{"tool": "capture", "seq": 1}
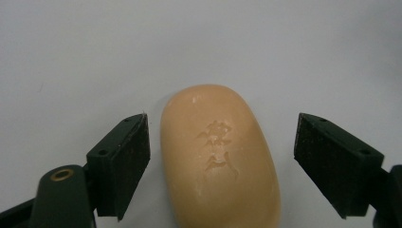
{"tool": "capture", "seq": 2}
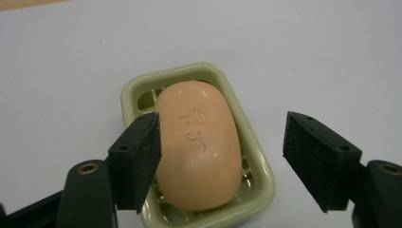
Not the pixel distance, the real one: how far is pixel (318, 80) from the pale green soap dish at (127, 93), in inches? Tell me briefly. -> Around 7.3 inches, point to point.
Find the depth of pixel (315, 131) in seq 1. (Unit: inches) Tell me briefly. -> Estimated at 3.3 inches.
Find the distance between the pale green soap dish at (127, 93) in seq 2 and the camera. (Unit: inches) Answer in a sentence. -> Its depth is about 6.1 inches.
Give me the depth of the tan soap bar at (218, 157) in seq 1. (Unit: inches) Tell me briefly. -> Approximately 4.1 inches.
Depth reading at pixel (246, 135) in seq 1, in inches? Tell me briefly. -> Somewhere near 4.3 inches.
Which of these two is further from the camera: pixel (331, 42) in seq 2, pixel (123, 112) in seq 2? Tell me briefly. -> Probably pixel (331, 42) in seq 2.
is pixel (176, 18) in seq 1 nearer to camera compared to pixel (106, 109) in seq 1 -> nope
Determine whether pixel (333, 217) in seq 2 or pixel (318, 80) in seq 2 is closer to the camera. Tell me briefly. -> Pixel (333, 217) in seq 2, it seems.
